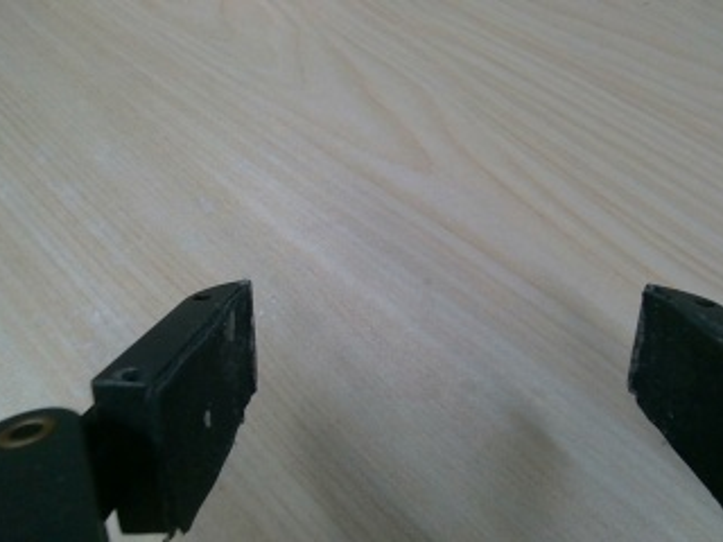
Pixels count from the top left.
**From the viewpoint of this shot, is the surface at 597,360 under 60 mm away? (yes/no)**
no

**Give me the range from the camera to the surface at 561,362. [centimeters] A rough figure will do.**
12 cm

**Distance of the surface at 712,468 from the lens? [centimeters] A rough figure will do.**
7 cm

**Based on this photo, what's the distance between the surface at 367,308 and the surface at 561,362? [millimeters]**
53 mm

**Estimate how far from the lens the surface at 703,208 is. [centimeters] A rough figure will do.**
15 cm

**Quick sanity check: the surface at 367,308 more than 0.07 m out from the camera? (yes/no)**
yes

